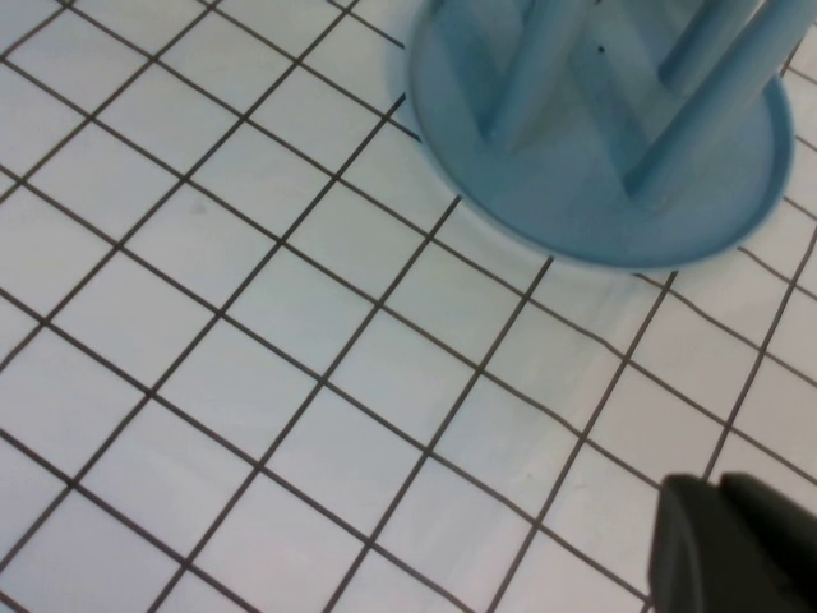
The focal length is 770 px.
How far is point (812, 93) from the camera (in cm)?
39.9
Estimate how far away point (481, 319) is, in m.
0.320
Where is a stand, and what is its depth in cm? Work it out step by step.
Position in the image: (600, 192)
Edges: (420, 135), (794, 135)
Size in the image = 794 − 420 = 374 px
True size ≈ 18.3 cm
Distance = focal length × true size ÷ size in the image = 770 × 18.3 ÷ 374 = 37.7 cm
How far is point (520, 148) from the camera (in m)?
0.353
